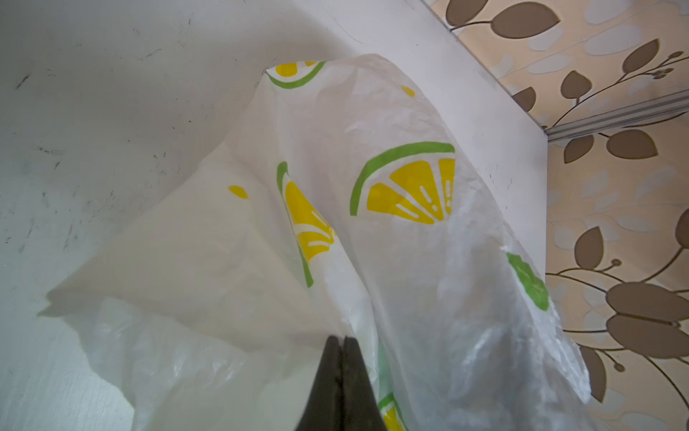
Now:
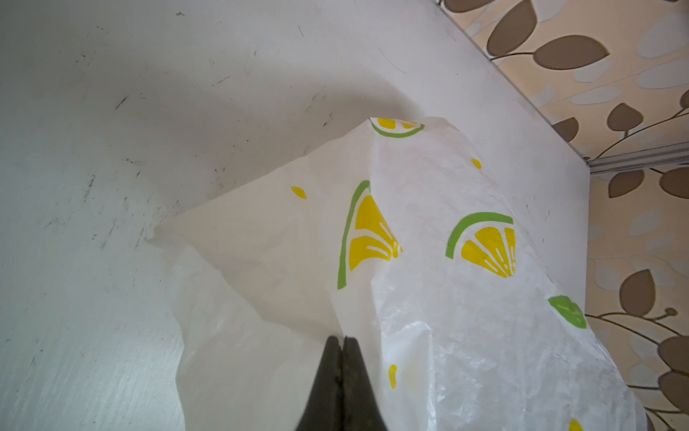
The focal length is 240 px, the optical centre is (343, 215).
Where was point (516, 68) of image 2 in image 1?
[475, 38]
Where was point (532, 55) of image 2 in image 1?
[489, 24]
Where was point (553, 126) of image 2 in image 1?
[513, 97]
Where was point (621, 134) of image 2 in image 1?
[573, 101]
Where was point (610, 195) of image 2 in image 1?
[566, 161]
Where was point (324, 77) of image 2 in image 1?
[273, 49]
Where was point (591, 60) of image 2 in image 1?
[544, 27]
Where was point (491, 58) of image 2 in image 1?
[451, 28]
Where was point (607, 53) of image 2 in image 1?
[558, 20]
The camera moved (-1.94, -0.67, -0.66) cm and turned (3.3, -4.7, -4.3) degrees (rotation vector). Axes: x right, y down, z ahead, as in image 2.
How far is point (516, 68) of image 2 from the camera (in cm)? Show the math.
Match in image 1: (475, 38)
Lens distortion: small, but non-square pixels can throw off triangulation
Depth by eye ≈ 49.4 cm
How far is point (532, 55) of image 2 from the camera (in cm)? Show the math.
Match in image 1: (489, 24)
Lens distortion: small, but non-square pixels can throw off triangulation
Depth by eye ≈ 46.3 cm
